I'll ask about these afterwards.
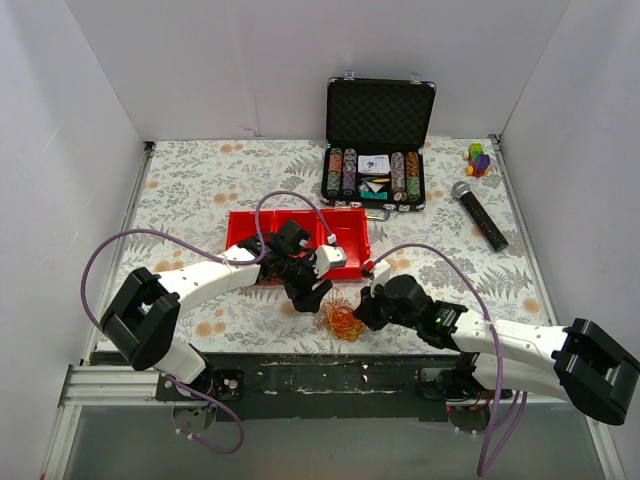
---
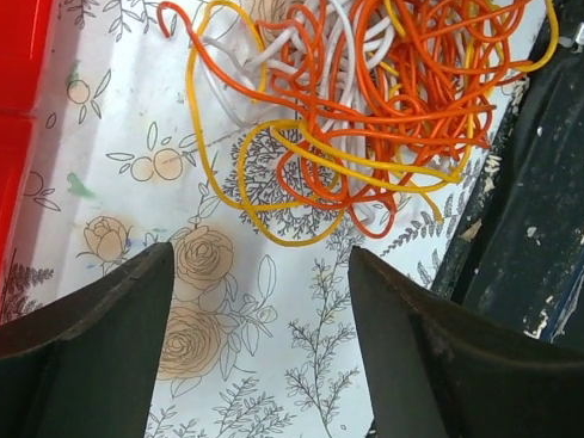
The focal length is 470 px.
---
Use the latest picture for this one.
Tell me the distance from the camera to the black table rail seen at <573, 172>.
0.246 m
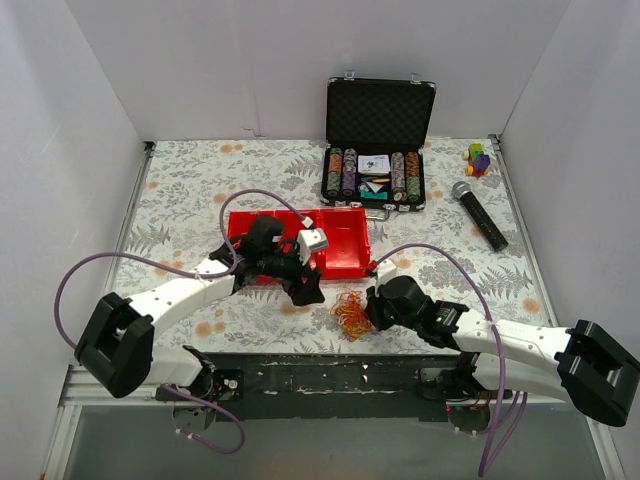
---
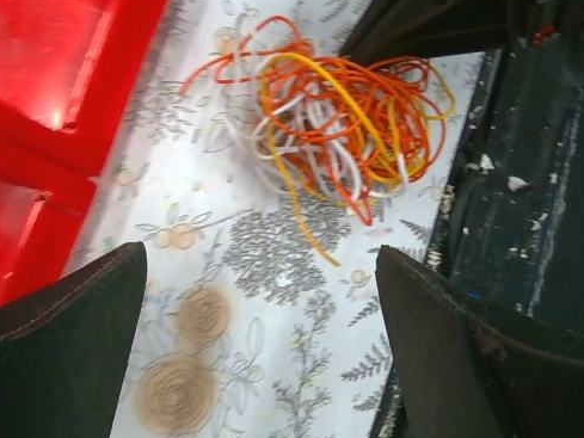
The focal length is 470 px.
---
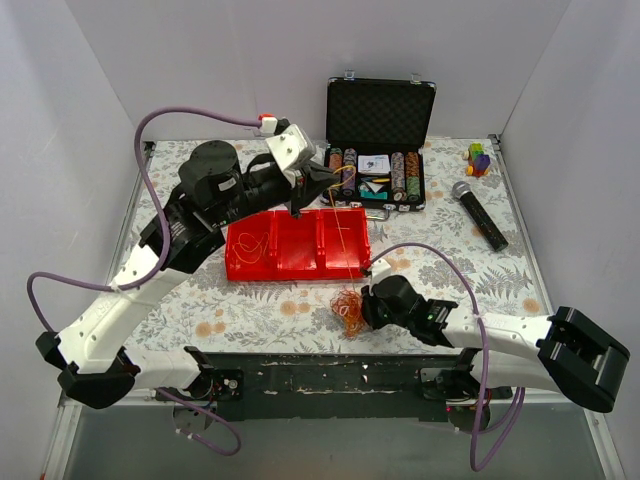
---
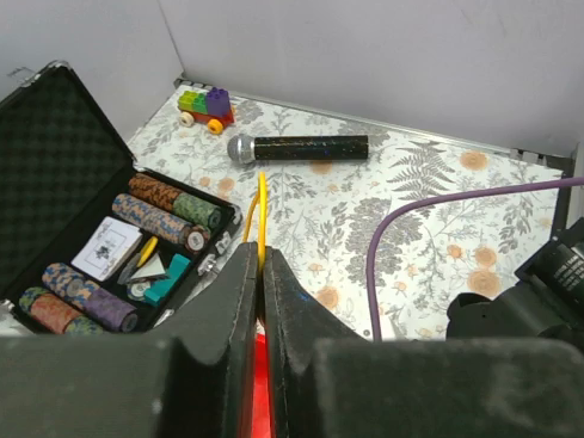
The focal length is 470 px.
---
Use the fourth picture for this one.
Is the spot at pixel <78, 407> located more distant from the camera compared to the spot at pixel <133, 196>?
no
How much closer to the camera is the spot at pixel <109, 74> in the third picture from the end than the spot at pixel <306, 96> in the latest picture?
0.697 m
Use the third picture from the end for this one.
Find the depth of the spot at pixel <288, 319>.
0.257 m
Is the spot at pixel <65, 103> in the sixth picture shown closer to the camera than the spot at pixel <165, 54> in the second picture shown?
no
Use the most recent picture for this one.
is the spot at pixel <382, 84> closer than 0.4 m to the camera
no
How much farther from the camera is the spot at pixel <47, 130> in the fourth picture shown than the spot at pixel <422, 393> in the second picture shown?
0.082 m
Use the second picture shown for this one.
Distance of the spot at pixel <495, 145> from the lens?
0.232 m
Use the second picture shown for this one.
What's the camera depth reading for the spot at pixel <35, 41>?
0.127 m
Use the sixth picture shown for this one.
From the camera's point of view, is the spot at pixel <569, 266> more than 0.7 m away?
no
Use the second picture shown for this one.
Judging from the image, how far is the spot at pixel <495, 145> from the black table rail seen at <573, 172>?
0.050 m
